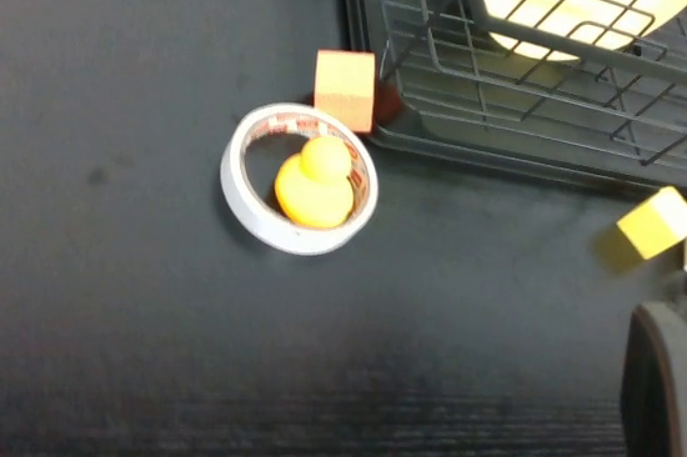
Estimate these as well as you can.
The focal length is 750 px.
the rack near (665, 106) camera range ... 69 cm
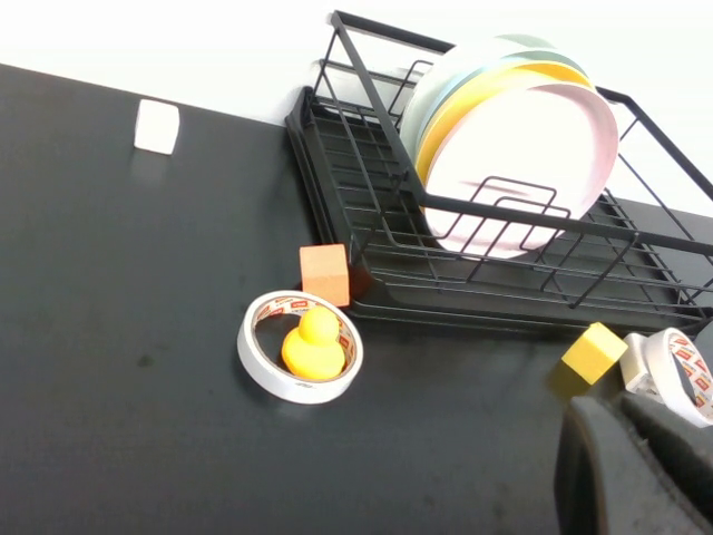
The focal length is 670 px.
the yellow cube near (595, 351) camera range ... 62 cm
